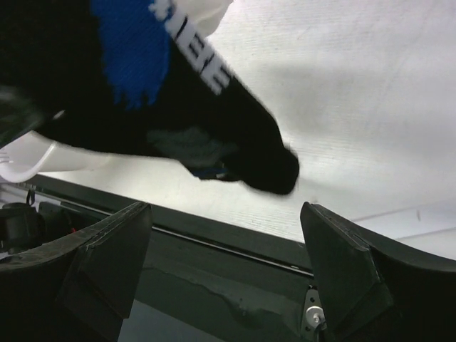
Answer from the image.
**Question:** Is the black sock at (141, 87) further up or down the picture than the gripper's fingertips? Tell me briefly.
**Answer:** The black sock at (141, 87) is further up in the picture.

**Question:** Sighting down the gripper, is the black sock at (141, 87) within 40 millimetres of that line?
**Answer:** no

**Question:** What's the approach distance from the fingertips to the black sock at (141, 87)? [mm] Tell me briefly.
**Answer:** 10 millimetres in the pointing direction.

